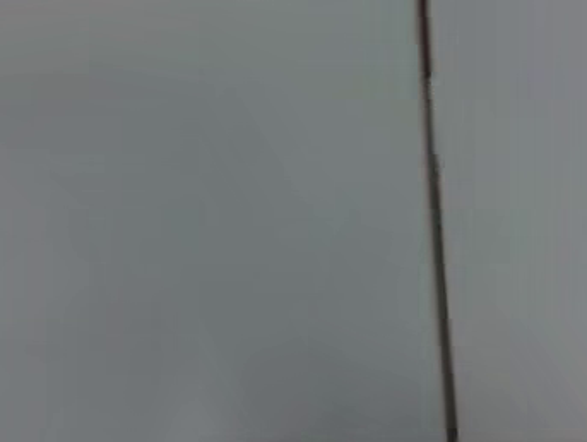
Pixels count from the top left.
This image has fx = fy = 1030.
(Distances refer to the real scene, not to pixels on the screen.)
distance from point <185, 161> to point <358, 331> is roughly 113 mm
Point <579, 173> lies at roughly 452 mm from the camera.
From the viewpoint of this photo, point <358, 331> is 484 mm away.
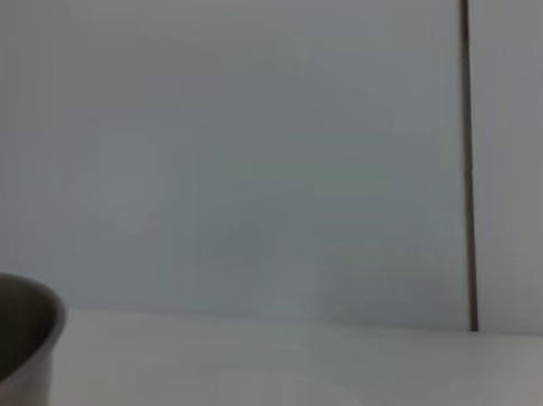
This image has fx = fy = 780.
distance from the white panelled wall @ <224, 100> to point <387, 308> is roughly 171 mm
Point <206, 380> lies at roughly 459 mm from the camera.
From the viewpoint of this photo, point <303, 301> is 519 mm away.
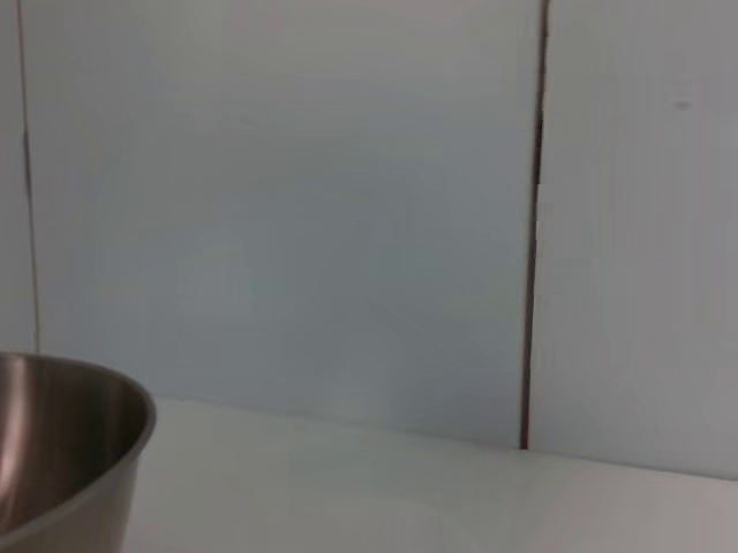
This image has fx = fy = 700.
distance from the table @ <404, 497> to the wall @ <290, 207> is roughly 209 mm
The wall @ <290, 207> lies at roughly 489 mm from the camera.
From the viewpoint of this photo, the table @ <404, 497> is 412 mm away.
